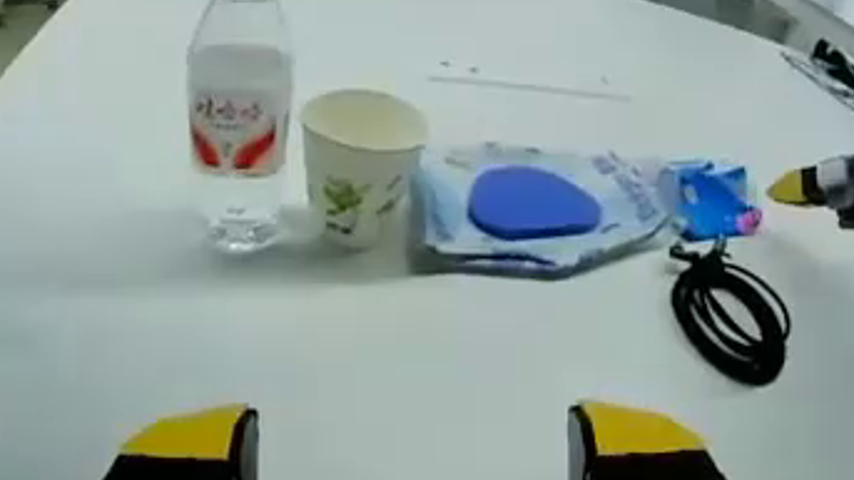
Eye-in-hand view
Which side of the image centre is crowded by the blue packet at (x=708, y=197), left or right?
right

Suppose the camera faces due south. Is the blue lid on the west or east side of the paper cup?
west

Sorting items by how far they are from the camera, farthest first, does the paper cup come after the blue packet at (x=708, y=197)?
yes

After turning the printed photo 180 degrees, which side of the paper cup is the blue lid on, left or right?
left

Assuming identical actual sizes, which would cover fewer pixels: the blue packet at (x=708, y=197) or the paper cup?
the blue packet

